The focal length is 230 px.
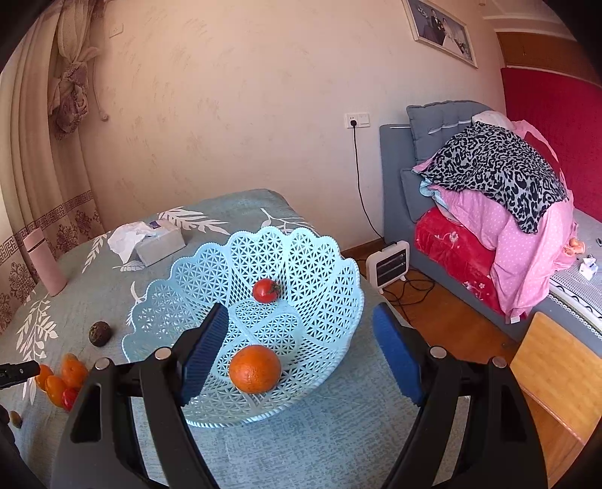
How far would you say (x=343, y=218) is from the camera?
4.747 feet

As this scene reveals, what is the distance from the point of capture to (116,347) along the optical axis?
0.652 ft

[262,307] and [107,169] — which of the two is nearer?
[262,307]

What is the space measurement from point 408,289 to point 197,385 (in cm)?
137.1

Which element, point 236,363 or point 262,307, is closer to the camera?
point 236,363

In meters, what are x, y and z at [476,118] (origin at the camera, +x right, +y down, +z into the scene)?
(1.324, -0.954, 1.132)

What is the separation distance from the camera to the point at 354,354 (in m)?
0.17

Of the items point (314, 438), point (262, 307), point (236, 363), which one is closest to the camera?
point (314, 438)

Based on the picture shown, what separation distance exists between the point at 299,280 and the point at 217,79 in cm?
113.1

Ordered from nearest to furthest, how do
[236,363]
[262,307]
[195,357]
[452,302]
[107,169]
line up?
1. [195,357]
2. [236,363]
3. [262,307]
4. [107,169]
5. [452,302]

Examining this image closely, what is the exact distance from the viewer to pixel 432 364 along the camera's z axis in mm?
64

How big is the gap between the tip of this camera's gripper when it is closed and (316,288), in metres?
0.09

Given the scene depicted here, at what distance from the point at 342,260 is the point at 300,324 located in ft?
0.23

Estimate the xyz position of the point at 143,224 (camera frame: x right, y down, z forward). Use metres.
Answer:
(-0.305, -0.043, 0.382)

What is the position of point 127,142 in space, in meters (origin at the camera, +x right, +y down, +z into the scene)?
(-0.842, -0.513, 0.827)

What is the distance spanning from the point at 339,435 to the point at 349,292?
10.8 centimetres

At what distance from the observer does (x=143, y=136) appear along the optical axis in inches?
33.42

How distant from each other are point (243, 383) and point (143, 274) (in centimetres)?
30.6

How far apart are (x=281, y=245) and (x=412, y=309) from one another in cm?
110.4

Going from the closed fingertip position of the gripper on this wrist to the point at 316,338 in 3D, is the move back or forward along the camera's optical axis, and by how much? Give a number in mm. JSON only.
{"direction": "forward", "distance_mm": 52}

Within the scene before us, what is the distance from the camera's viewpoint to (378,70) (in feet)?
3.58

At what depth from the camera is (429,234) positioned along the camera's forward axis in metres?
1.15

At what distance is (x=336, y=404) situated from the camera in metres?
0.13

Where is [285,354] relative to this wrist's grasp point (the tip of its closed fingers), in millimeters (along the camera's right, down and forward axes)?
(-12, 55, 53)

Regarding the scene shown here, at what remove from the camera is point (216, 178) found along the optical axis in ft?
3.54

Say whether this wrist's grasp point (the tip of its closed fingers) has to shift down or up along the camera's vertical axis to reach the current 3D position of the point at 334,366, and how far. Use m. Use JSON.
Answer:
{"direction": "down", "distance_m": 0.026}
